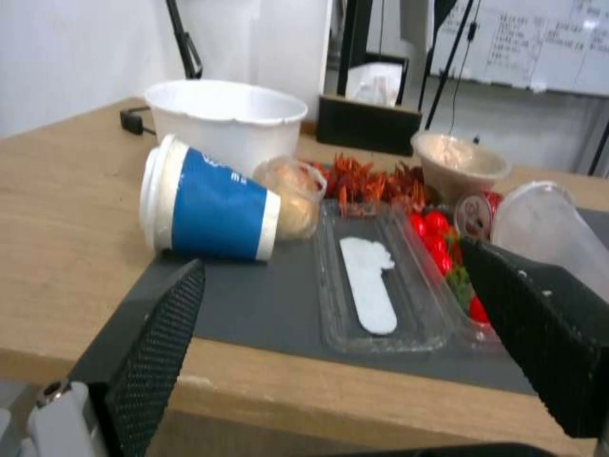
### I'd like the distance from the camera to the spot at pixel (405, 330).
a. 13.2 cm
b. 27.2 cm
b

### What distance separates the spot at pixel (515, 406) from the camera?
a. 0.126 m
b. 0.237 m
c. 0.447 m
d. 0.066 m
b

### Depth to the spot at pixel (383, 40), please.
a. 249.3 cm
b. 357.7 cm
a

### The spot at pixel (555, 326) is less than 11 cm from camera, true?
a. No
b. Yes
b

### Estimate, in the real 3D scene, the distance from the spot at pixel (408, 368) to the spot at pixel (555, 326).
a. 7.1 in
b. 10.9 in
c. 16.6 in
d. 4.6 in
a

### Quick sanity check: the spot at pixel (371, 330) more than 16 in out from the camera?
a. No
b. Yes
a

